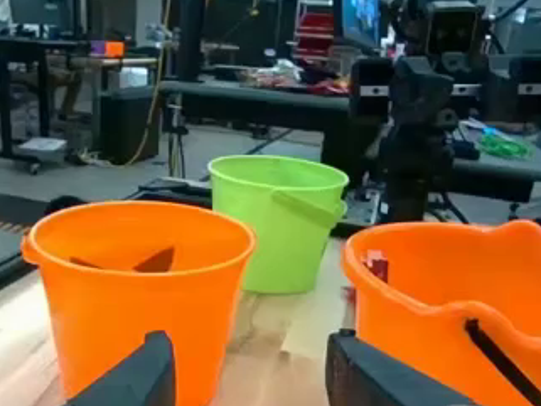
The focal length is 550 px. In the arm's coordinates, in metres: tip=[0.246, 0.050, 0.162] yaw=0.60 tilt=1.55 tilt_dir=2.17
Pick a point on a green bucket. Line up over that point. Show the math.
Green bucket: at (275, 191)
Spot straight below the gripper: below the image
Error right in the image ~ 0.061 m
Error up in the image ~ 0.404 m
Image right, in the arm's axes = (cos(yaw), sin(yaw)) = (cos(0.60), sin(0.60)) = (0.825, 0.565)
Image up, in the arm's axes = (-sin(yaw), cos(yaw)) = (-0.565, 0.825)
Move = error right * image right + error up * image up = 0.061 * (0.825, 0.565) + 0.404 * (-0.565, 0.825) = (-0.178, 0.368) m
Goal = tip + move = (0.246, 0.050) + (-0.178, 0.368) = (0.068, 0.418) m
Length of the move = sqrt((-0.178)**2 + 0.368**2) = 0.409 m
Lined up before moving (within 0.02 m)? 0.409 >= 0.02, so no
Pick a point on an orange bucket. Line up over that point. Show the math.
Orange bucket: at (100, 240)
Spot straight below the gripper: below the image
Error right in the image ~ -0.084 m
Error up in the image ~ 0.299 m
Image right, in the arm's axes = (cos(yaw), sin(yaw)) = (cos(0.60), sin(0.60)) = (0.825, 0.565)
Image up, in the arm's axes = (-sin(yaw), cos(yaw)) = (-0.565, 0.825)
Move = error right * image right + error up * image up = -0.084 * (0.825, 0.565) + 0.299 * (-0.565, 0.825) = (-0.238, 0.199) m
Goal = tip + move = (0.246, 0.050) + (-0.238, 0.199) = (0.008, 0.249) m
Length of the move = sqrt((-0.238)**2 + 0.199**2) = 0.310 m
Lined up before moving (within 0.02 m)? 0.310 >= 0.02, so no
